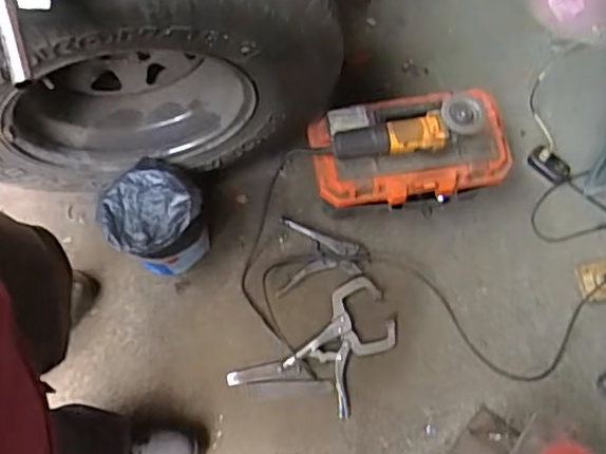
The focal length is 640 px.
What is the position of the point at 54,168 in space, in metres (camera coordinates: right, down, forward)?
(-0.455, -0.107, 1.163)

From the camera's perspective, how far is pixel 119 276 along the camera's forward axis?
4.457 feet

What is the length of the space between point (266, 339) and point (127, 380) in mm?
294

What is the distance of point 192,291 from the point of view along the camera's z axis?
1340mm

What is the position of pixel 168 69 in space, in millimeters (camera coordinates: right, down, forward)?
(-261, -306, 1231)

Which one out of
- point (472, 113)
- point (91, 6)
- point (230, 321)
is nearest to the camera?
point (91, 6)

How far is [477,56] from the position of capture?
1522 millimetres

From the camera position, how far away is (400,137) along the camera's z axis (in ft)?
3.89

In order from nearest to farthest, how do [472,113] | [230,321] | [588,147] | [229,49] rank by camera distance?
[229,49] → [472,113] → [230,321] → [588,147]

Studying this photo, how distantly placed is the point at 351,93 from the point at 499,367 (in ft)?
2.40

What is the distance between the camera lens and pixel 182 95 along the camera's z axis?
1.26m

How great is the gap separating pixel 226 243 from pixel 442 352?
1.696ft

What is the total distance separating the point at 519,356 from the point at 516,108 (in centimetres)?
58.0

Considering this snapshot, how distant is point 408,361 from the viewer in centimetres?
132.0

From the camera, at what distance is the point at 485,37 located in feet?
4.96

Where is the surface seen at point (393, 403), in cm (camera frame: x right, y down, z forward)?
(18.6, 36.4, 130.7)

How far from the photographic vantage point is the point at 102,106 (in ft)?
4.10

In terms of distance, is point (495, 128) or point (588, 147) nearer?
point (495, 128)

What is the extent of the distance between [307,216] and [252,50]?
53.4cm

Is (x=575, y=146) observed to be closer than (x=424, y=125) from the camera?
No

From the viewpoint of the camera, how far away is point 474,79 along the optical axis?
1.52 metres

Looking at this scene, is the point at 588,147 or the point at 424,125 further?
the point at 588,147

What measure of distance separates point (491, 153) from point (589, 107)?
40.9 cm
